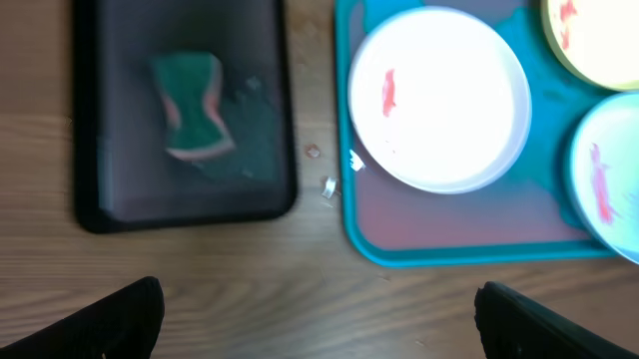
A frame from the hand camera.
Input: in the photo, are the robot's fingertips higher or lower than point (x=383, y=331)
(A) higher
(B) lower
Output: (A) higher
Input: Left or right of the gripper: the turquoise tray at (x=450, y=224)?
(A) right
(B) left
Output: (A) right
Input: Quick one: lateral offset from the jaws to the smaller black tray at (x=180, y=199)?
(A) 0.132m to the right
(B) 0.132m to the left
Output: (B) 0.132m to the left
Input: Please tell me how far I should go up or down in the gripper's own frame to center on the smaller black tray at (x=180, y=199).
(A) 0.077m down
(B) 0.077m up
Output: (A) 0.077m down
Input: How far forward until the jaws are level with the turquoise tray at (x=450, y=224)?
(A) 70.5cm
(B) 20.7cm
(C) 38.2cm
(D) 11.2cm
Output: (B) 20.7cm
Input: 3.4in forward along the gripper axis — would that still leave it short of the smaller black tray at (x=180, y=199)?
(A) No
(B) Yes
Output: (B) Yes
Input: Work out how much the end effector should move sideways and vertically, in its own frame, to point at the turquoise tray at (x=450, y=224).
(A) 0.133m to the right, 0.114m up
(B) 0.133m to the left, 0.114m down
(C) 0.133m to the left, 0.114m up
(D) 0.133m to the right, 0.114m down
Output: (D) 0.133m to the right, 0.114m down
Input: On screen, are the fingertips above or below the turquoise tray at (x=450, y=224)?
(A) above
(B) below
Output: (B) below
